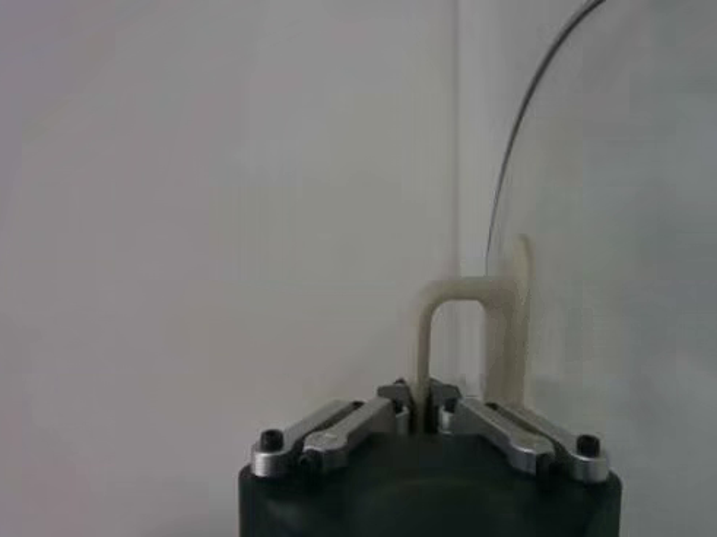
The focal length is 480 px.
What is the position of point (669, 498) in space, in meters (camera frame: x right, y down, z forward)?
(0.151, 0.111, 0.219)

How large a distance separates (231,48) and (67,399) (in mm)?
460

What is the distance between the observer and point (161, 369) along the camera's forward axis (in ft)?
1.993

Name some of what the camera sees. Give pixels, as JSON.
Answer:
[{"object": "cream handle", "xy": [495, 314]}, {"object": "glass cover", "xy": [688, 219]}]

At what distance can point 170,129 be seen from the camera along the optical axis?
1.767 ft

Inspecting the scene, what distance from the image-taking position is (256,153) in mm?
546

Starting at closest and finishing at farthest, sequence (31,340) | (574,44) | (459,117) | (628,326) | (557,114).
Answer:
(628,326) → (574,44) → (557,114) → (459,117) → (31,340)

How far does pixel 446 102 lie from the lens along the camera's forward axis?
1.751 ft

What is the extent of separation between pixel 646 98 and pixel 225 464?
0.624 meters

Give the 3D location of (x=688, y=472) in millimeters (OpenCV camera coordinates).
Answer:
(151, 93, 206)

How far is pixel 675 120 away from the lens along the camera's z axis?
0.650 feet

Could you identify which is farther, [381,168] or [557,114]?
[381,168]

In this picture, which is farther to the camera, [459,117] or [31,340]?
[31,340]

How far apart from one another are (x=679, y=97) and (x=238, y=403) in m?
0.568

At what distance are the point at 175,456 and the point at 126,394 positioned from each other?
102 mm

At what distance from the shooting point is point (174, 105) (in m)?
0.533

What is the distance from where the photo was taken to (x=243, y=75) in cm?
52.6

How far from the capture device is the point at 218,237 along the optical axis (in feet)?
1.865
